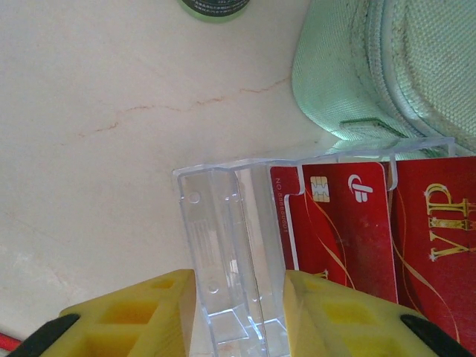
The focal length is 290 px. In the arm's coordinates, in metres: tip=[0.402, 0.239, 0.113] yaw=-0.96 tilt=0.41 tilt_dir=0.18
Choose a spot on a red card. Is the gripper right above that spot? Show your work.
Red card: at (339, 217)
Spot straight below the gripper: (213, 216)
Gap right in the picture ≈ 0.044 m
Gap up in the picture ≈ 0.016 m
Picture right, in the arm's axes = (cos(yaw), sin(yaw)) = (cos(-0.96), sin(-0.96)) = (0.574, -0.819)
Picture up, in the arm's axes = (-sin(yaw), cos(yaw)) = (0.819, 0.574)
Move = gap right × picture right + gap up × picture up = 0.044 × (0.574, -0.819) + 0.016 × (0.819, 0.574) = (0.038, -0.027) m
Target = tip + move = (0.402, 0.239) + (0.038, -0.027) = (0.440, 0.212) m
Distance to move = √(0.038² + (-0.027)²) = 0.047 m
Lined up (within 0.02 m)? 0.047 ≥ 0.02, so no
